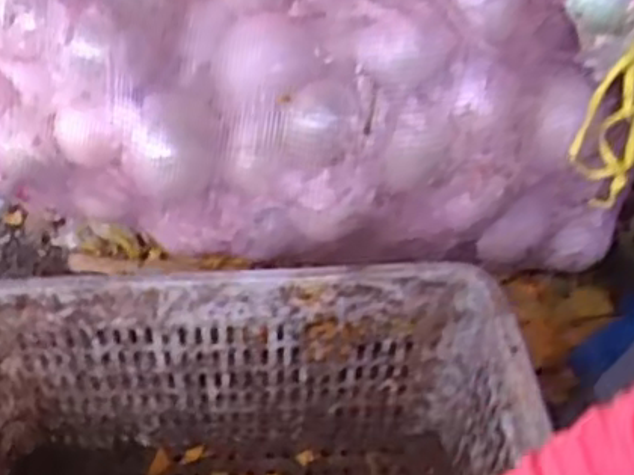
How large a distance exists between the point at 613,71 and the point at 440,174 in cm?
17.7

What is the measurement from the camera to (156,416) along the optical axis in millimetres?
948

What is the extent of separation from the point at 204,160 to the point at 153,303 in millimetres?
158

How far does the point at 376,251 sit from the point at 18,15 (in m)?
0.464

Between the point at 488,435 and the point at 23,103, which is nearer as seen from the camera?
the point at 488,435

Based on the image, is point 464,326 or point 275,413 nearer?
point 464,326

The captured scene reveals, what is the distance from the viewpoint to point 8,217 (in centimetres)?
125.9

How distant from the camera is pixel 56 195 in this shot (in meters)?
0.951

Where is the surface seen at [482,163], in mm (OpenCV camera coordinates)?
(161, -71, 933)

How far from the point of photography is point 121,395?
0.907 m

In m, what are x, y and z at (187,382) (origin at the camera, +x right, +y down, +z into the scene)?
(-0.133, 0.150, 0.896)

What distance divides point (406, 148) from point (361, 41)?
0.113m

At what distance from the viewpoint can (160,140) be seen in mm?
870

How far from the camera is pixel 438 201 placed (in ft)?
3.094

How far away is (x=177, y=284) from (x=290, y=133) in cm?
19.0

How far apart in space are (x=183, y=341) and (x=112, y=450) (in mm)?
208

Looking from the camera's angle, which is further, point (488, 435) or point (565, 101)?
point (565, 101)

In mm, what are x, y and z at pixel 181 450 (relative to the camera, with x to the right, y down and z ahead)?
(-151, 238, 964)

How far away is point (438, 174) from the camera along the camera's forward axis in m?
0.927

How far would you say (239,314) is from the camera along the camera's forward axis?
0.844 m

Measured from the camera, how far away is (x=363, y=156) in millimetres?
904
